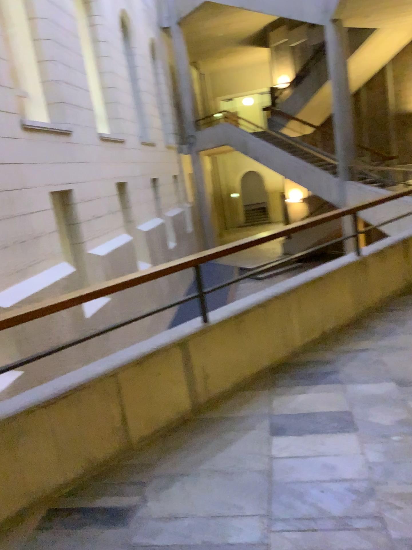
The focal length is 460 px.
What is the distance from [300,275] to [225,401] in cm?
130

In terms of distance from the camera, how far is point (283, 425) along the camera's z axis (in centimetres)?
251

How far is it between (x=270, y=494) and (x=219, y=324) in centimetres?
117

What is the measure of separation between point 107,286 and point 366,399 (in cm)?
161

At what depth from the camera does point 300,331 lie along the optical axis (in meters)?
3.53

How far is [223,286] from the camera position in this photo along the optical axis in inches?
133

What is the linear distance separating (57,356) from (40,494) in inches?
25.8

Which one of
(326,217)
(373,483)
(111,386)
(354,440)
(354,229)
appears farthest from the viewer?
(354,229)

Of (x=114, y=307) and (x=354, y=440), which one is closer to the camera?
(x=354, y=440)

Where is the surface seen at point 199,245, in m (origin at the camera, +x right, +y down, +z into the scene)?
(-0.04, -0.17, 3.19)

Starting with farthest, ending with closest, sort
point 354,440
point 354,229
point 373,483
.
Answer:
point 354,229 > point 354,440 > point 373,483

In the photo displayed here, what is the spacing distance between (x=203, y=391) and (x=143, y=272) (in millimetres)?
882

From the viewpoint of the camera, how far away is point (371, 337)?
348 centimetres

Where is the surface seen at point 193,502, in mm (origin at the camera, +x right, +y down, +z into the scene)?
(-53, 1039, 2029)

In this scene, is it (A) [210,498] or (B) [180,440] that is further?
(B) [180,440]

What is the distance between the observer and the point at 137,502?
82.3 inches

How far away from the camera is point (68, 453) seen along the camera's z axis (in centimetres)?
230

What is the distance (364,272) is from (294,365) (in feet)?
4.50

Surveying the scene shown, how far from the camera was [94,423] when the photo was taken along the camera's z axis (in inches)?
94.3

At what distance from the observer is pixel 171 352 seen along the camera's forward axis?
8.96 feet

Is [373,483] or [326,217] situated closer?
[373,483]

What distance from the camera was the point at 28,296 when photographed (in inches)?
88.7

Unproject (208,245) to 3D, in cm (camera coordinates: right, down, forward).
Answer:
(2, -17, 320)
